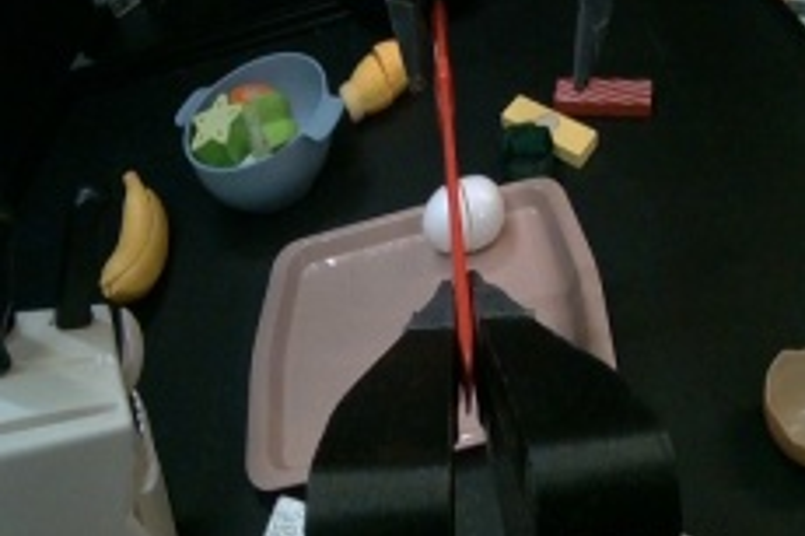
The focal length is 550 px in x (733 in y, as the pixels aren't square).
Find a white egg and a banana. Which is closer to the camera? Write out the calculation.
White egg: pixel (481, 201), depth ≈ 38.3 cm
Banana: pixel (138, 257), depth ≈ 42.6 cm
Comparison: 38.3 < 42.6
Closer: white egg
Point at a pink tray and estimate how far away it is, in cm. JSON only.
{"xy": [334, 303], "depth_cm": 39.7}
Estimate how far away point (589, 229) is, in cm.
39.9
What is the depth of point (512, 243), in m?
0.40
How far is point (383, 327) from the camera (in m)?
0.38
